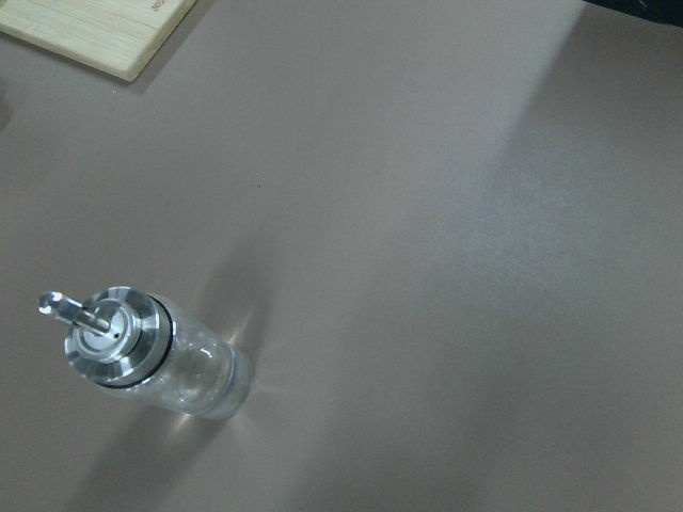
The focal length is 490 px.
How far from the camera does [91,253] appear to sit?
46.3 centimetres

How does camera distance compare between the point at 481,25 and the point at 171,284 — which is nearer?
the point at 171,284

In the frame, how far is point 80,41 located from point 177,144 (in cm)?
18.0

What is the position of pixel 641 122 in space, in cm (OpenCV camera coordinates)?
(28.2, -12.5, 46.5)

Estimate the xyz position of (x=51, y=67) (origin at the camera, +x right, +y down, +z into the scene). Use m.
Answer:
(-0.328, -0.210, 0.553)

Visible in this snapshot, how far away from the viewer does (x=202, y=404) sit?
34.5cm

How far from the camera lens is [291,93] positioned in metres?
0.511

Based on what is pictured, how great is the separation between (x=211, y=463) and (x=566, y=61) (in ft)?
1.635

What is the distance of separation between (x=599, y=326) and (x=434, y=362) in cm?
13.6

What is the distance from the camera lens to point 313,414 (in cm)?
39.3

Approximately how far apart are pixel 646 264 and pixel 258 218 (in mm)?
340

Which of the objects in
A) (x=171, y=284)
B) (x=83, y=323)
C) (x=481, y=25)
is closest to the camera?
(x=83, y=323)

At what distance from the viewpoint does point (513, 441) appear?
374 mm

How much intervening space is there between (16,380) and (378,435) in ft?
1.027

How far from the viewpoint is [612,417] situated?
37.5 cm

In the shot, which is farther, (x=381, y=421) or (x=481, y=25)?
(x=481, y=25)

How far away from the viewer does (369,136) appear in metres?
0.484

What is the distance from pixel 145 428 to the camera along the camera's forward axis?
400 millimetres

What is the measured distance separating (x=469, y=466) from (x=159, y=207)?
1.166 ft

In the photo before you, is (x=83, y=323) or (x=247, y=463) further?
(x=247, y=463)

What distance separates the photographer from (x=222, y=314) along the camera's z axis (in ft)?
1.412

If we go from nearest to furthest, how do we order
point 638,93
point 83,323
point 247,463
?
point 83,323 < point 247,463 < point 638,93

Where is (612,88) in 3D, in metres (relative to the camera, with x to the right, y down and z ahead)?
(0.263, -0.163, 0.481)
